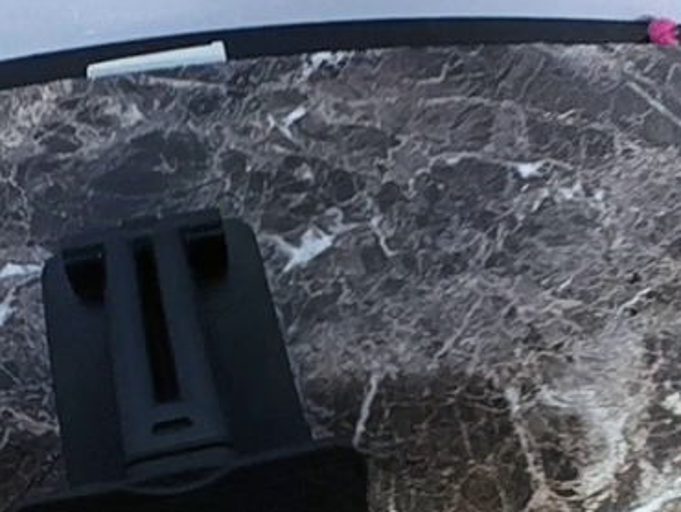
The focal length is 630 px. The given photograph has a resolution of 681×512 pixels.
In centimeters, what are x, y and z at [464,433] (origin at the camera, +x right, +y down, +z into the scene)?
(4.0, 5.6, 19.2)

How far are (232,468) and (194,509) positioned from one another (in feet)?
0.036

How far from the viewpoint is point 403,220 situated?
0.730 ft

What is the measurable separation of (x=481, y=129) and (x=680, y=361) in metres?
0.120

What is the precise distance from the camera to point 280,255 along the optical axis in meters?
0.209

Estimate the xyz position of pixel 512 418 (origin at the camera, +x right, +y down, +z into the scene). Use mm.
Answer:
(57, 53, 197)

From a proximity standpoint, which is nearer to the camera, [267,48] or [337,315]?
[337,315]

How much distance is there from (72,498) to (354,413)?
104mm

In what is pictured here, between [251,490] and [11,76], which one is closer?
[251,490]

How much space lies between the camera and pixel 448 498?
18.3 centimetres

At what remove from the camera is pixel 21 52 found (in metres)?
0.240

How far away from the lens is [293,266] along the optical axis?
20.8cm

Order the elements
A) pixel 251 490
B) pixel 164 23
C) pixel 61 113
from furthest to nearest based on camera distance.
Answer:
pixel 164 23 > pixel 61 113 > pixel 251 490

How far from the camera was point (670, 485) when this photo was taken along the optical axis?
0.641 ft

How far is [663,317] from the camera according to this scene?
224mm

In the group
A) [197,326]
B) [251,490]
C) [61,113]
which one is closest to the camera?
[251,490]

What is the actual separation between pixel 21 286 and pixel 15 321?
1.2cm

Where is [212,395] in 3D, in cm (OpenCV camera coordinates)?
(-2.7, 2.9, 12.9)

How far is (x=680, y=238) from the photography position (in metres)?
0.242

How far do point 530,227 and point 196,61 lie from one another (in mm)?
147

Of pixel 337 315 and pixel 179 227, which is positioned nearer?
pixel 179 227

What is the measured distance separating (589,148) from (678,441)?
4.90 inches

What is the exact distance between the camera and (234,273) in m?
0.183
